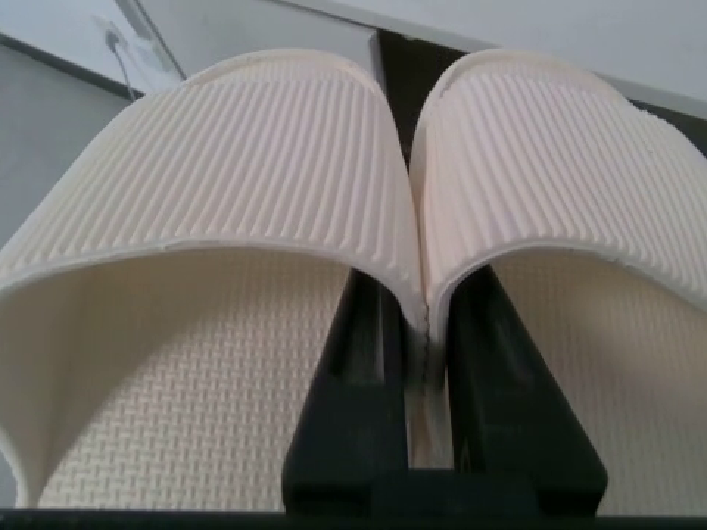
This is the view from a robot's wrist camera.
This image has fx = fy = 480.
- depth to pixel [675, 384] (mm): 136
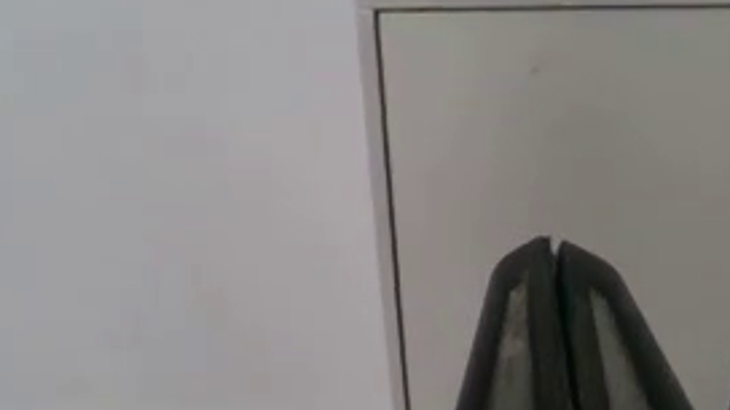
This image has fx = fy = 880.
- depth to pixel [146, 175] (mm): 999
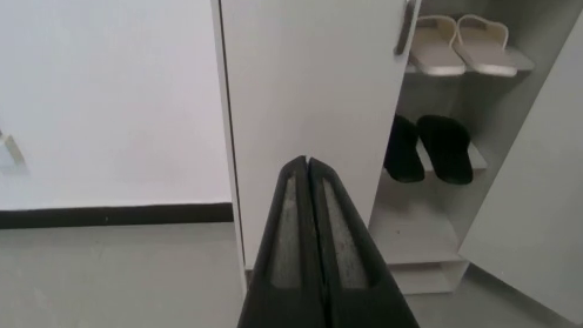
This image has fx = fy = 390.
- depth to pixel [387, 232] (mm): 1028
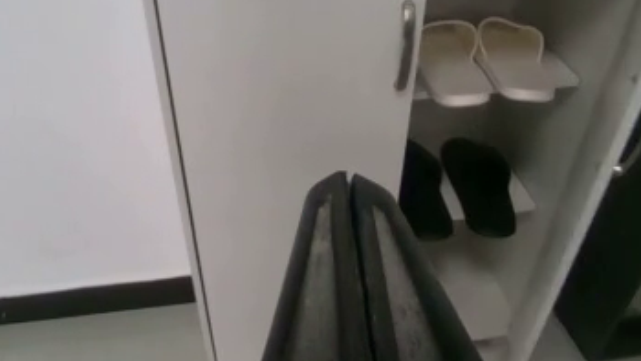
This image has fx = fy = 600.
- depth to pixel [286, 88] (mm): 676
